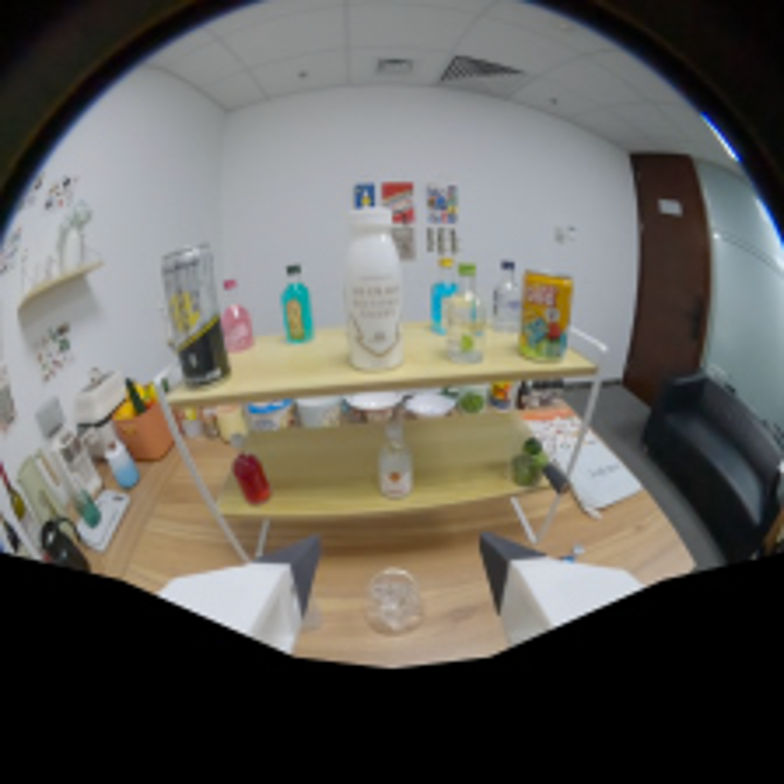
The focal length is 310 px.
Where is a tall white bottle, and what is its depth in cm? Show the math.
Pixel: (372, 281)
Endpoints: (344, 288), (400, 288)
Size in pixels = 400 - 344 = 56 px
Physical size ≈ 4.9 cm
Depth = focal length * physical size / size in pixels = 310 * 4.9 / 56 = 27.1 cm
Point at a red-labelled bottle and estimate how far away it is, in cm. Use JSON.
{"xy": [250, 470], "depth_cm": 33.1}
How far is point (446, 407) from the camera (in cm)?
80.4
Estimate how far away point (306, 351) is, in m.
0.349
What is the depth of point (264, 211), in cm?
166.6
